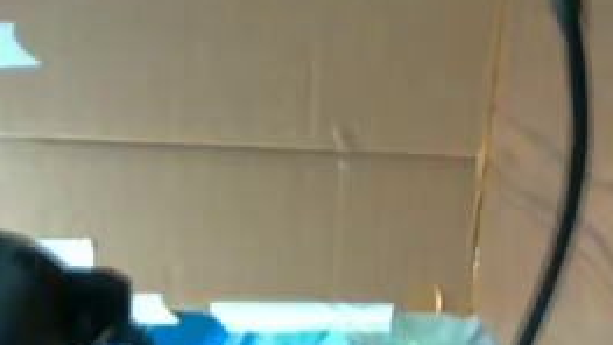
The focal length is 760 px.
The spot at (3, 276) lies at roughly 0.230 metres from the camera.
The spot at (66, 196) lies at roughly 0.943 metres from the camera.
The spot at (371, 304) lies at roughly 0.998 metres from the camera.
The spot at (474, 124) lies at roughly 0.936 metres from the camera.
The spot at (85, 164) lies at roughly 0.932 metres from the camera.
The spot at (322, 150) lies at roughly 0.937 metres from the camera.
